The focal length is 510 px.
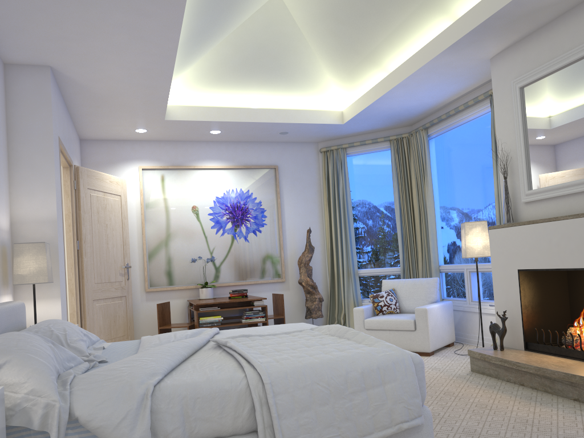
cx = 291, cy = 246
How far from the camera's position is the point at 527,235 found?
370cm

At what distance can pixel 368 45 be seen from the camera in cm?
468

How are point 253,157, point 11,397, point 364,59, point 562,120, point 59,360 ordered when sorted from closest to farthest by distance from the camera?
1. point 11,397
2. point 59,360
3. point 562,120
4. point 364,59
5. point 253,157

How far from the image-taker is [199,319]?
5128 millimetres

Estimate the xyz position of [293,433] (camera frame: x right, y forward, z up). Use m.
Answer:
(0.01, 1.90, -0.71)

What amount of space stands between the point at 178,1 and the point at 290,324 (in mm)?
2168

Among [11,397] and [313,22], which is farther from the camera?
[313,22]

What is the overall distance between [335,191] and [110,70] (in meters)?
3.23

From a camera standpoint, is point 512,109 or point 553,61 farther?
point 512,109

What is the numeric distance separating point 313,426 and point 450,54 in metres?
3.23

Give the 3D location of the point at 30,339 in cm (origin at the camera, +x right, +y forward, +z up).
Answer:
(-99, 190, -35)

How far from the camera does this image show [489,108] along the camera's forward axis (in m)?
4.77

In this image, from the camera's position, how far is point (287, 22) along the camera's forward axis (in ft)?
15.9

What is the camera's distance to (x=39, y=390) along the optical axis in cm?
164

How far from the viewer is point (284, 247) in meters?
6.36

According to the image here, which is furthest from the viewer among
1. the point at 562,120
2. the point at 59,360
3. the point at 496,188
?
the point at 496,188

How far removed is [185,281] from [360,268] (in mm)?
2165

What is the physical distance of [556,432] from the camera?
2.52 meters

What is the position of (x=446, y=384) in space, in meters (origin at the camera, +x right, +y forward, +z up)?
(1.11, 3.61, -0.99)

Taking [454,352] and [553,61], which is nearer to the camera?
[553,61]

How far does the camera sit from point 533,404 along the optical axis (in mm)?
3008

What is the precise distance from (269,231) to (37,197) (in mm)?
3088

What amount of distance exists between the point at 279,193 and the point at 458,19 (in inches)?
124
